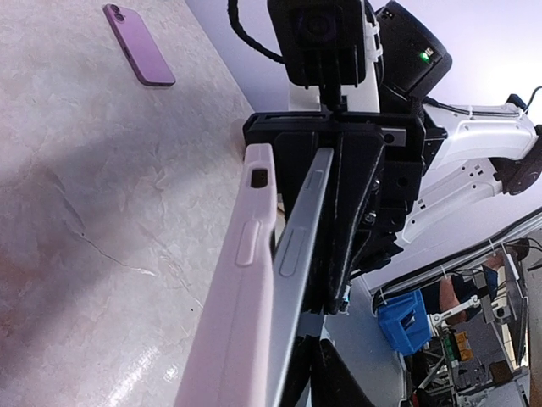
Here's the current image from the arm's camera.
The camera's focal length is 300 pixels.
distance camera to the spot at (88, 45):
25.3 centimetres
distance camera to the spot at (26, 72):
17.4 centimetres
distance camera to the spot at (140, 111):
29.4 centimetres
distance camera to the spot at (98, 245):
19.1 centimetres
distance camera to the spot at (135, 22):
33.7 centimetres
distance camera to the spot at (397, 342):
70.0 centimetres
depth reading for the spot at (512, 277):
52.5 centimetres
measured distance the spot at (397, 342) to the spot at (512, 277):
34.8 centimetres
